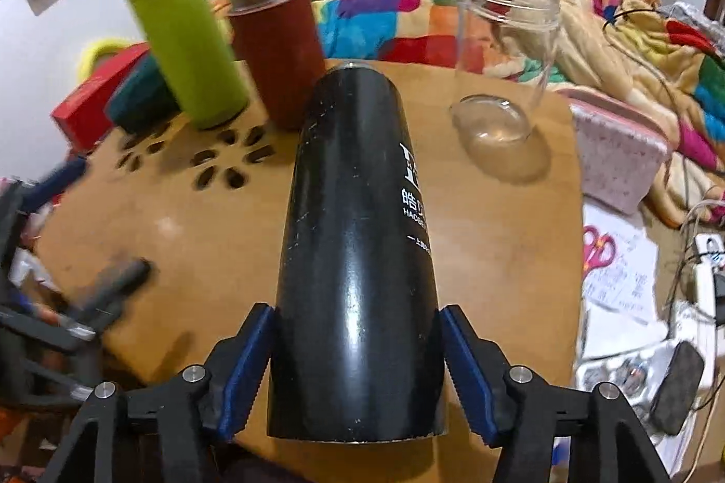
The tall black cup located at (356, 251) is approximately 2.2 in in width.
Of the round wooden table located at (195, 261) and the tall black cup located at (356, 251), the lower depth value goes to the tall black cup.
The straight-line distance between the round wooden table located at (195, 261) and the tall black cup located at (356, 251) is 5.5 in.
